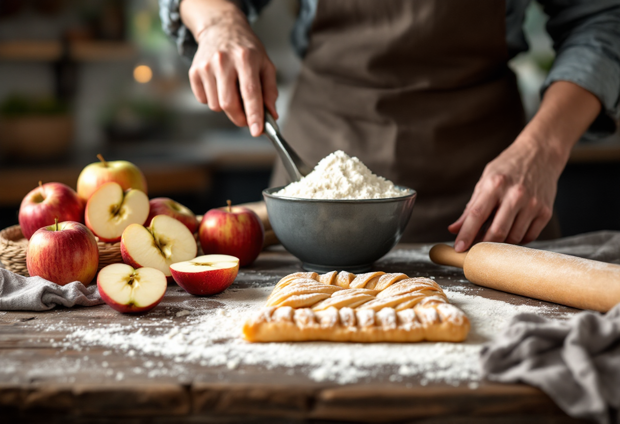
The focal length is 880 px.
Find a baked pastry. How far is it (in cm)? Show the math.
Pixel: (356, 310)
Edges: (249, 319), (462, 312)
Apparent size = sqrt((462 - 249)^2 + (319 - 312)^2) = 213 px
Real size: about 20.5 cm
Depth = focal length * real size / apparent size = 880 * 20.5 / 213 = 84.7 cm
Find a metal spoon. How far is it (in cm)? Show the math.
Pixel: (284, 150)
Edges: (264, 109), (301, 177)
Apparent size = sqrt((301 - 264)^2 + (177 - 109)^2) = 77 px
Real size: about 9.5 cm
Depth = focal length * real size / apparent size = 880 * 9.5 / 77 = 108.6 cm
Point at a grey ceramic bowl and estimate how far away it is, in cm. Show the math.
Pixel: (338, 229)
Edges: (273, 228), (404, 228)
Apparent size = 404 - 273 = 131 px
Real size: about 15.1 cm
Depth = focal length * real size / apparent size = 880 * 15.1 / 131 = 101.4 cm
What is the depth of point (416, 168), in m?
1.27
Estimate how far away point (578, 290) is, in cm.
89.4
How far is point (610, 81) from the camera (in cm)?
119.2
